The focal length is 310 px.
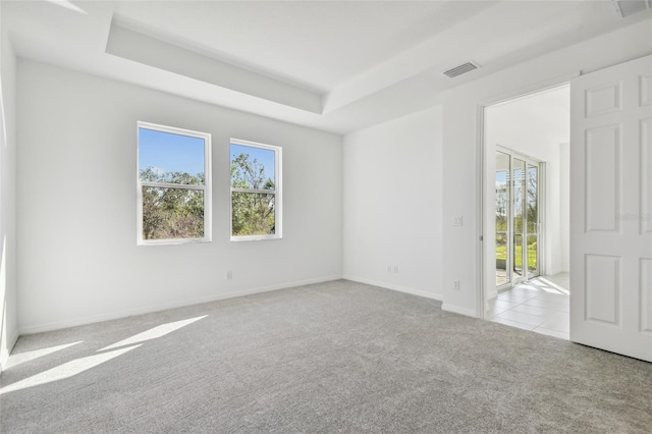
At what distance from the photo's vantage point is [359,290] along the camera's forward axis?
4977mm

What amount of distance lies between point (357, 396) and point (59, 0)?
3.64 metres

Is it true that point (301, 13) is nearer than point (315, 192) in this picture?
Yes

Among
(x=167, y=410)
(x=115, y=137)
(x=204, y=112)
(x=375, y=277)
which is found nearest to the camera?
(x=167, y=410)

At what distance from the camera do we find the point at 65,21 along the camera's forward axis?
2590 millimetres

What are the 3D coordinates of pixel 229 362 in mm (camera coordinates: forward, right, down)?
(2529, -787, 1186)

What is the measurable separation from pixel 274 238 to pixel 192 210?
4.49 feet

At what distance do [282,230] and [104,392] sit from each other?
335 cm

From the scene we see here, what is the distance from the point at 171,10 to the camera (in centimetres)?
280

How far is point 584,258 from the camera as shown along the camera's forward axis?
2805 mm

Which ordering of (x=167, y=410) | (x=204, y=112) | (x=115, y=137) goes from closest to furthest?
(x=167, y=410) < (x=115, y=137) < (x=204, y=112)

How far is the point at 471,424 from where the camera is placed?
1.75 meters

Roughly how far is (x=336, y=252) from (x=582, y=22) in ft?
14.9

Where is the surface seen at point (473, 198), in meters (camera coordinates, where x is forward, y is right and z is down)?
(3.66, 1.74, -0.22)

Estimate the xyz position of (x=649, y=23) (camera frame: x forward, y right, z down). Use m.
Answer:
(2.47, 2.59, -1.54)

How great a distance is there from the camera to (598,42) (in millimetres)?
2734

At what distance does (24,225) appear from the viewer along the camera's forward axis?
313cm

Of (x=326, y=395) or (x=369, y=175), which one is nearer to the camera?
(x=326, y=395)

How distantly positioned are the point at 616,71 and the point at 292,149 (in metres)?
4.08

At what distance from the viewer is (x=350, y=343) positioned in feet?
9.42

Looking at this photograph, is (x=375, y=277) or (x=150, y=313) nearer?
(x=150, y=313)

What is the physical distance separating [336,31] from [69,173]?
3221 mm

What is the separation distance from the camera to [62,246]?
332 cm
